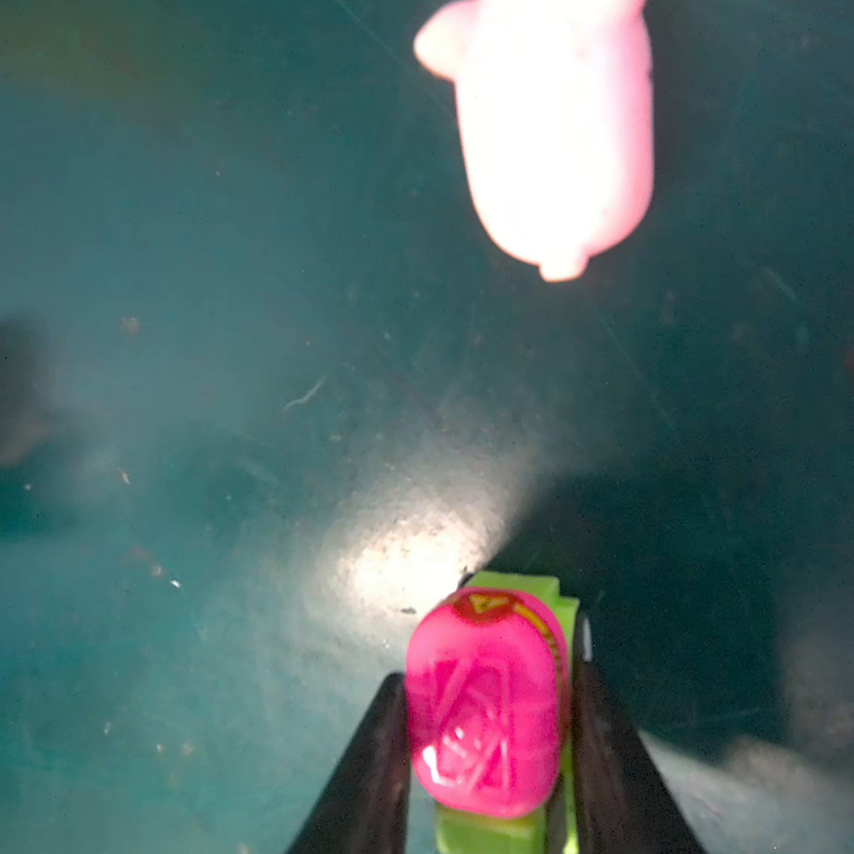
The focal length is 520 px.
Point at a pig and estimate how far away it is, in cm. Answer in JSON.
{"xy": [538, 47], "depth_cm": 7.3}
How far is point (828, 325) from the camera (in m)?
0.087
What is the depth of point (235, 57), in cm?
12.1
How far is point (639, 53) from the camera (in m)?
0.072
